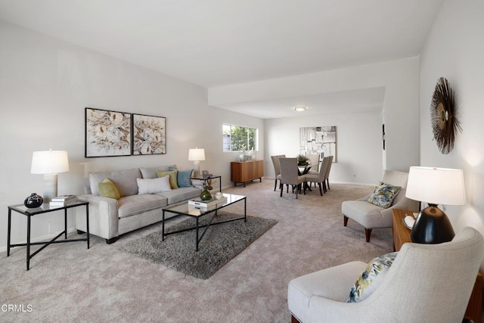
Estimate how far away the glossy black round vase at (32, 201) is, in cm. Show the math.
Opposite edges: (23, 201), (43, 201)
Real span ~ 21.2 cm
Span in pixels = 43 - 23 = 20 px
Focal length ~ 240 px
Depth = focal length * real span / span in pixels = 240 * 21.2 / 20 = 254.4 cm
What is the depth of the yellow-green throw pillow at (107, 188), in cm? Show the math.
Opposite edges: (98, 193), (120, 193)
Real span ~ 29.3 cm
Span in pixels = 120 - 98 = 22 px
Depth = focal length * real span / span in pixels = 240 * 29.3 / 22 = 319.6 cm
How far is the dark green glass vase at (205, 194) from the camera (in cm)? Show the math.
Opposite edges: (205, 185), (205, 200)
Real span ~ 20.6 cm
Span in pixels = 200 - 185 = 15 px
Depth = focal length * real span / span in pixels = 240 * 20.6 / 15 = 329.6 cm
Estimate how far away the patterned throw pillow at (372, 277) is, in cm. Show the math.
Opposite edges: (347, 302), (397, 252)
Real span ~ 31.5 cm
Span in pixels = sqrt((397 - 347)**2 + (302 - 252)**2) = 71 px
Depth = focal length * real span / span in pixels = 240 * 31.5 / 71 = 106.5 cm
